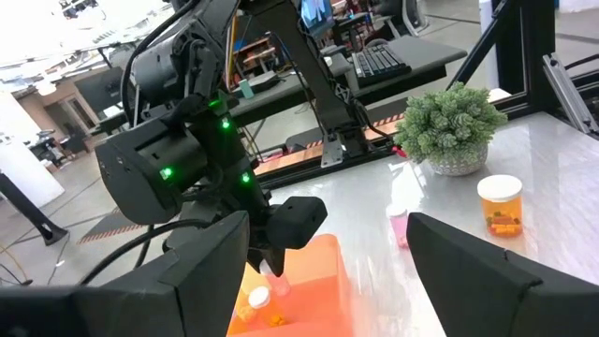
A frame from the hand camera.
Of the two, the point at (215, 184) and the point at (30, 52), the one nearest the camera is the point at (215, 184).
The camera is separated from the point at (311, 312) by 38 cm.
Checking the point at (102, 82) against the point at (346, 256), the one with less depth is the point at (346, 256).
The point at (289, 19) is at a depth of 46 cm.
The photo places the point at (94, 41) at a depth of 436 cm.
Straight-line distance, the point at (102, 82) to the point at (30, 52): 177 cm.
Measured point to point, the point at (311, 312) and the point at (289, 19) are 42 cm apart.
